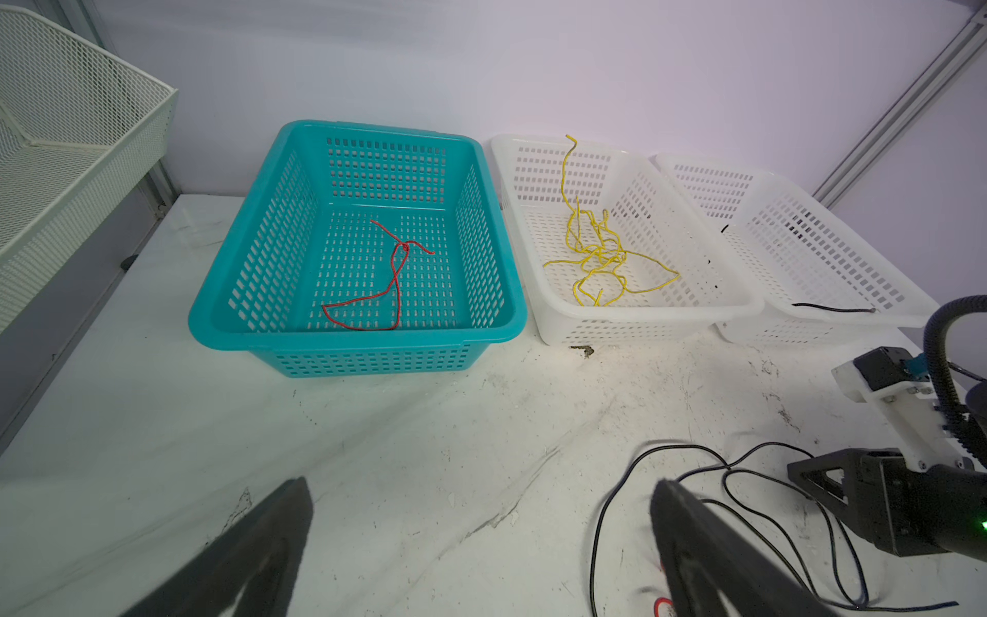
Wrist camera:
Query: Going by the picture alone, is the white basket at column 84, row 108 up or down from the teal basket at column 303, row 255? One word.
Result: up
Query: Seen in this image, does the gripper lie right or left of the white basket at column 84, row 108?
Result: right
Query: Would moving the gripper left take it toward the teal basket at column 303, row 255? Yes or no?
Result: yes
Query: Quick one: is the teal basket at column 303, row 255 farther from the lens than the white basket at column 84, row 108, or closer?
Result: farther
